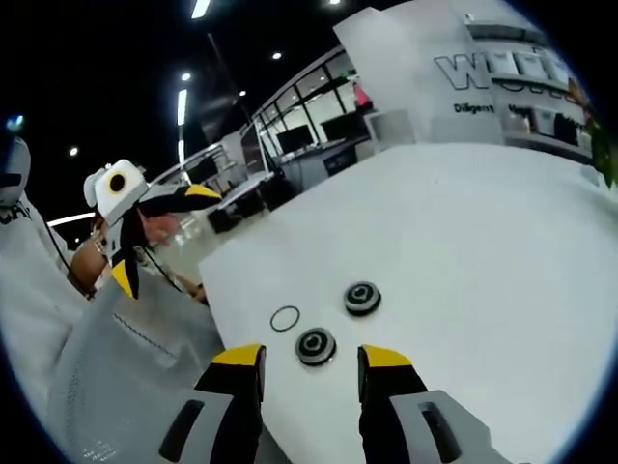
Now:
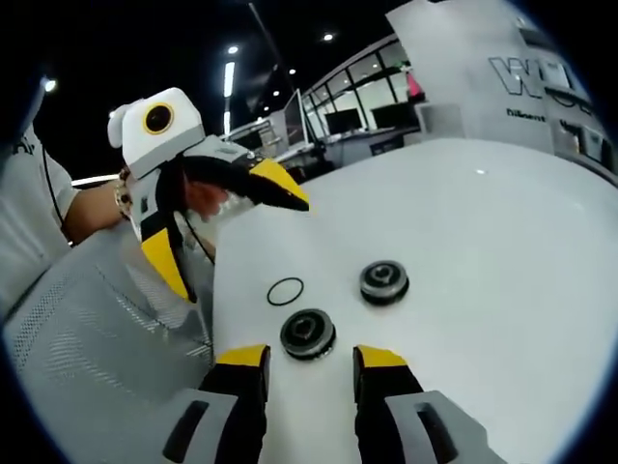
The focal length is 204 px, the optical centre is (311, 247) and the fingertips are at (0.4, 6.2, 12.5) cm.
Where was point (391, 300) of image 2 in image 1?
[369, 311]
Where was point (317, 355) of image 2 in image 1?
[326, 361]
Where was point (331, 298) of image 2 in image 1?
[324, 316]
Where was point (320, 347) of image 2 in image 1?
[328, 354]
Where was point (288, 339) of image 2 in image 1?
[302, 352]
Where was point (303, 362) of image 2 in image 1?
[316, 369]
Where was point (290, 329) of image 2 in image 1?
[302, 344]
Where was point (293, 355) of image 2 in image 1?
[306, 363]
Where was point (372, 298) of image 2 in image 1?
[355, 312]
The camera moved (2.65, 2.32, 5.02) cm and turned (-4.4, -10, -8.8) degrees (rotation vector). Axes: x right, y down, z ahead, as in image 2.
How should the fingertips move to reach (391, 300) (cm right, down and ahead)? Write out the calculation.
Same point in image 1: (369, 311)
Lens distortion: small
Corrected for the turn = (369, 311) rotated by (4.4, 10, 8.8) degrees = (398, 309)
Disparity in y = 309 − 300 = 9 px, too small to triangulate
Depth by eye ≈ 15.2 cm
Right of the camera ≈ 6.5 cm
Down from the camera ≈ 4.2 cm
Offset = (right, down, depth) − fingertips = (6.5, 4.2, 15.2) − (0.4, 6.2, 12.5) = (6.1, -2.0, 2.7) cm
Between the fingers? no
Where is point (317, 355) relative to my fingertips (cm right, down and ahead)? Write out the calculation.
Same point in image 1: (326, 361)
Lens distortion: significant, but it mostly cancels in the depth
Corrected for the turn = (326, 361) rotated by (4.4, 10, 8.8) degrees = (345, 347)
Disparity in x = 345 − 317 = 28 px
Pixels from centre = 345 − 311 = 34 px
Depth = (focal length × move right − pixels from centre × move ahead) ÷ disparity = (204 × 2.65 − 34 × 5.02) ÷ 28 = (540.6 − 170.68) ÷ 28 = 369.92 ÷ 28 = 13.2 cm
Right of the camera ≈ 0.4 cm
Down from the camera ≈ 7.7 cm
Offset = (right, down, depth) − fingertips = (0.4, 7.7, 13.2) − (0.4, 6.2, 12.5) = (0.0, 1.5, 0.7) cm
Between the fingers? maybe
